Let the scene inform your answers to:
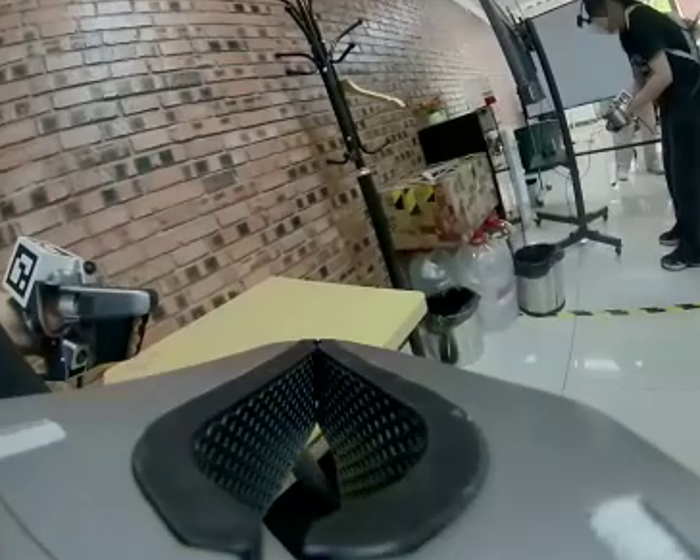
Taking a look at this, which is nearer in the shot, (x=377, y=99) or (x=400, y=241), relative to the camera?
(x=377, y=99)

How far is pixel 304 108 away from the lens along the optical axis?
105.3cm

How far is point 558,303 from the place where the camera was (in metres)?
1.37

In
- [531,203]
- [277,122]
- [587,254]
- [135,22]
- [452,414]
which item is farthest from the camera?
[531,203]

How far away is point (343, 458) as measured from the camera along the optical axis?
102mm

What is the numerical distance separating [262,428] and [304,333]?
1.764 ft

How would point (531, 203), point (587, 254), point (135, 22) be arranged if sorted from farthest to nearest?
point (531, 203) → point (587, 254) → point (135, 22)

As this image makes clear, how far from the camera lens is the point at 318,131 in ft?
3.66

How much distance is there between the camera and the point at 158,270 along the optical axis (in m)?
0.75

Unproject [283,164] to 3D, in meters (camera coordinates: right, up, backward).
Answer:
(-0.251, 0.431, -1.014)

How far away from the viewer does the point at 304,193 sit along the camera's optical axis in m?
1.10

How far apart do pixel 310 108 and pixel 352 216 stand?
1.710ft

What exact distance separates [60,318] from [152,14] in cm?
101.3

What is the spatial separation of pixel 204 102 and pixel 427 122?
152.7 centimetres

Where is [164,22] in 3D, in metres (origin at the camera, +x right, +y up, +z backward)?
(-0.618, 0.819, -0.590)

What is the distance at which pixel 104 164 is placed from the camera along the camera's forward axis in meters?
0.59

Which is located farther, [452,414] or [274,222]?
[274,222]

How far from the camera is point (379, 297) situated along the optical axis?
0.64 meters

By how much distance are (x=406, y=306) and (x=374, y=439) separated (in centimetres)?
49.7

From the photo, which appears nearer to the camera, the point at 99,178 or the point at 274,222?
the point at 99,178

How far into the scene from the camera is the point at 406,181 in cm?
136.2

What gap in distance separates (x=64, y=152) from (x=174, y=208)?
353 millimetres

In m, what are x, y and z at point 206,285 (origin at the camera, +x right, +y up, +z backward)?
(-0.445, -0.033, -0.859)
